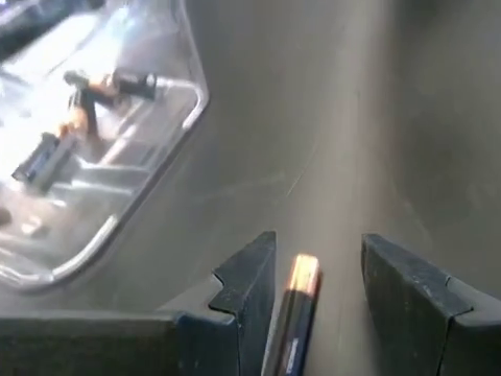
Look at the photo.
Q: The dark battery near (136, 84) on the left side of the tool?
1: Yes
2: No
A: 1: Yes
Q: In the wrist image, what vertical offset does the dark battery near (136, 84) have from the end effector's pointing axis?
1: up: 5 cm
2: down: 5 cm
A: 1: up: 5 cm
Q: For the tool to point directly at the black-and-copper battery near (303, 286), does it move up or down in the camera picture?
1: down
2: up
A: 1: down
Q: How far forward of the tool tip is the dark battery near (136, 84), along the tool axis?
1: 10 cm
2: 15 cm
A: 2: 15 cm
